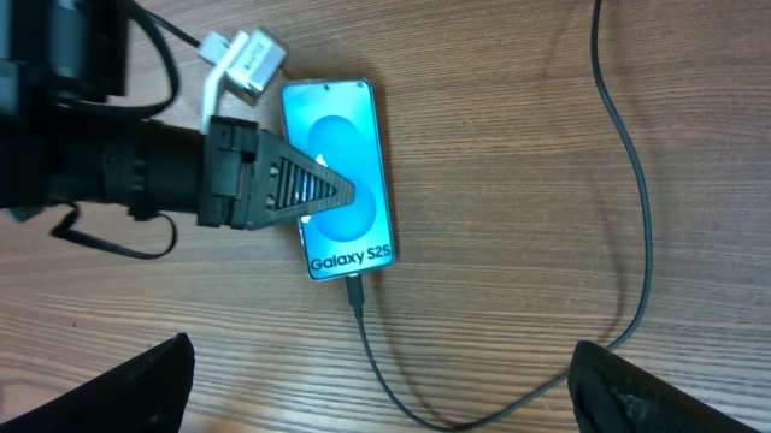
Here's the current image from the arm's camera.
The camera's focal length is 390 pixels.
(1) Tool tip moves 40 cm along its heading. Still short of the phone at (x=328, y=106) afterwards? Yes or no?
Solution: No
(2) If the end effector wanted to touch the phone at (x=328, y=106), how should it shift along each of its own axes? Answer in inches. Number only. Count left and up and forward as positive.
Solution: (+1.6, +1.0, +9.0)
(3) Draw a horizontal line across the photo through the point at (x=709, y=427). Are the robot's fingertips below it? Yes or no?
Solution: No
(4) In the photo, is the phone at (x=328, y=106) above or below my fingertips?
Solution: Above
